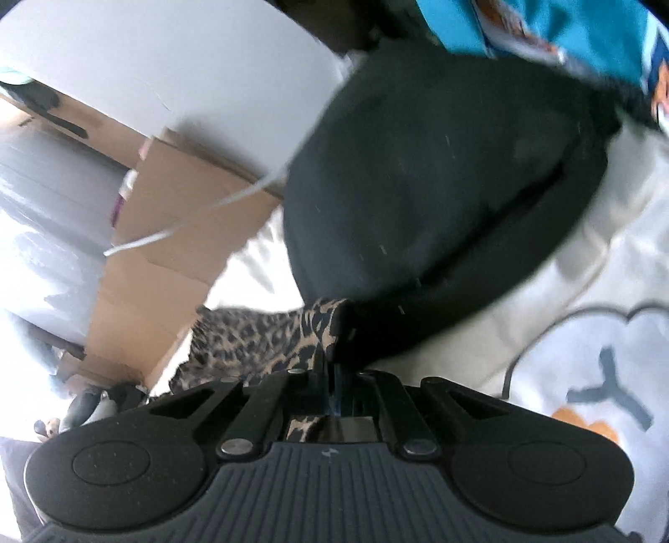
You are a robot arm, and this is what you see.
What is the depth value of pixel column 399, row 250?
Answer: 0.173 m
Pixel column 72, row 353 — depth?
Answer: 0.665 m
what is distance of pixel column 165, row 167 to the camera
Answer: 0.347 m
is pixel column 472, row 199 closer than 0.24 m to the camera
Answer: Yes
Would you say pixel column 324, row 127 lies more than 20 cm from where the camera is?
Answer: Yes
